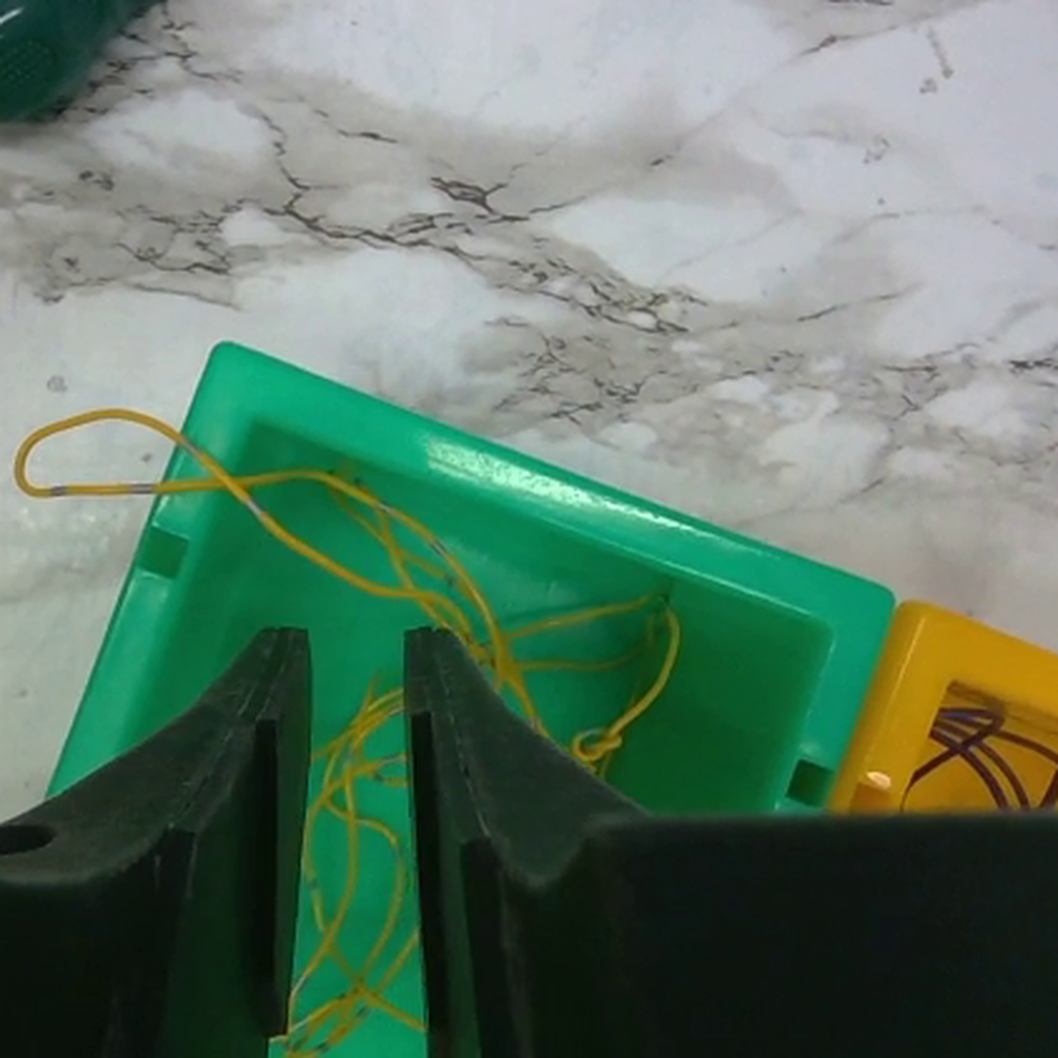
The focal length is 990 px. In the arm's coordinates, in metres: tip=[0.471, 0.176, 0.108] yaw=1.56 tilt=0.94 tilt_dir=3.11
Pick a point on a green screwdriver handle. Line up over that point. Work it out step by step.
Green screwdriver handle: pixel (38, 13)
Where the gripper would land: (359, 628)
Offset right in the picture ≈ -0.067 m
Offset up in the picture ≈ 0.132 m
Picture right, in the arm's axes = (cos(yaw), sin(yaw)) = (cos(1.56), sin(1.56)) = (0.011, 1.000)
Picture up, in the arm's axes = (-sin(yaw), cos(yaw)) = (-1.000, 0.011)
Move = offset right × picture right + offset up × picture up = -0.067 × (0.011, 1.000) + 0.132 × (-1.000, 0.011) = (-0.133, -0.066) m
Target = tip + move = (0.471, 0.176) + (-0.133, -0.066) = (0.338, 0.110) m
Length of the move = √((-0.133)² + (-0.066)²) = 0.148 m
Lined up to begin with (within 0.02 m)? 0.148 ≥ 0.02, so no
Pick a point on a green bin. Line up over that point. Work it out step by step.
Green bin: pixel (763, 580)
Where the gripper would land: (359, 628)
Offset right in the picture ≈ 0.067 m
Offset up in the picture ≈ 0.010 m
Picture right, in the arm's axes = (cos(yaw), sin(yaw)) = (cos(1.56), sin(1.56)) = (0.011, 1.000)
Picture up, in the arm's axes = (-sin(yaw), cos(yaw)) = (-1.000, 0.011)
Move = offset right × picture right + offset up × picture up = 0.067 × (0.011, 1.000) + 0.010 × (-1.000, 0.011) = (-0.009, 0.067) m
Target = tip + move = (0.471, 0.176) + (-0.009, 0.067) = (0.462, 0.243) m
Length of the move = √((-0.009)² + 0.067²) = 0.068 m
Lined up to begin with (within 0.02 m)? 0.068 ≥ 0.02, so no
